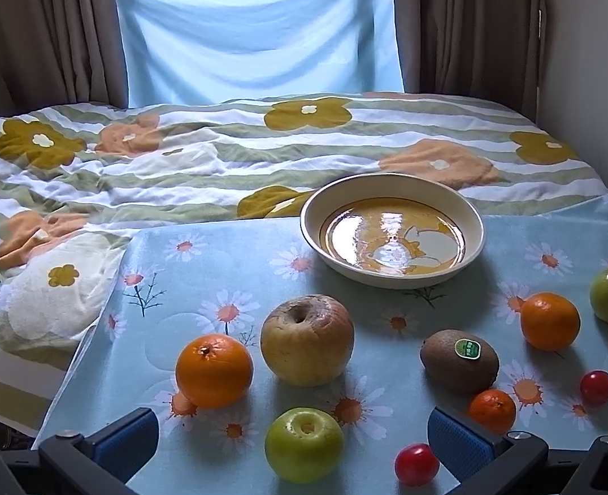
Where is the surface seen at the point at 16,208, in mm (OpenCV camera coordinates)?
(-766, -136, 942)

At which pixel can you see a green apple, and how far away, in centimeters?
(304, 444), 24.0 centimeters

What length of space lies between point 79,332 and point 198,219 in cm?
34.6

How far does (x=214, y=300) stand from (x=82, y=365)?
149 millimetres

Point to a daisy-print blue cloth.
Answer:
(198, 331)

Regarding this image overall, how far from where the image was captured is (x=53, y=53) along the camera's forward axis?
1.33 m

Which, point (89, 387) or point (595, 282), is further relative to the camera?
point (595, 282)

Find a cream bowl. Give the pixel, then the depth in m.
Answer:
(465, 209), 0.465 m

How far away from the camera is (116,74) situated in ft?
5.05

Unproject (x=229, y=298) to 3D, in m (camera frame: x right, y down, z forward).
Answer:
(-0.074, 0.051, 0.415)

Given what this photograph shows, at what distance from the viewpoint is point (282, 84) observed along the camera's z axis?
165.8cm

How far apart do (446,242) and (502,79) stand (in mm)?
1375

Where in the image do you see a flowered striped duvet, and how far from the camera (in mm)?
(186, 161), 1095 mm

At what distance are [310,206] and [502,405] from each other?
0.30 m

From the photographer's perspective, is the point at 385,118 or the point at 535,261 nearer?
the point at 535,261

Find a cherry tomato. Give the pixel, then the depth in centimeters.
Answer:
[415,464], 24.1 centimeters

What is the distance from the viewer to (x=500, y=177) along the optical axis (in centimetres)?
93.3

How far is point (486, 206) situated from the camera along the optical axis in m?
0.84

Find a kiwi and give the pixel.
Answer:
(458, 361)

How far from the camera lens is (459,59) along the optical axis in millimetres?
1459

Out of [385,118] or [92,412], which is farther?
[385,118]

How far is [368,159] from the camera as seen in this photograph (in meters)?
1.03

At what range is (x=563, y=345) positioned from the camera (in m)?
0.31
